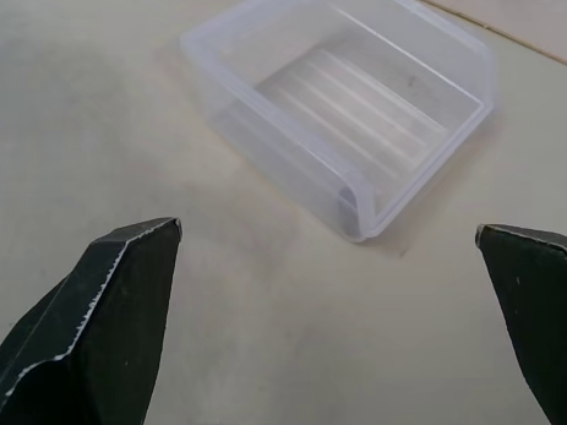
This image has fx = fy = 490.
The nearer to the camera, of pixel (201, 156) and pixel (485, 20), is pixel (201, 156).
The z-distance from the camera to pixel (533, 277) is 0.082m.
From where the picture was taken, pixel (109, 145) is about 0.208m away.
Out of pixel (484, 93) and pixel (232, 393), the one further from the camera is pixel (484, 93).
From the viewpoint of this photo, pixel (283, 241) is 0.194m away.
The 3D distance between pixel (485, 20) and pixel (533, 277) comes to 0.253m.
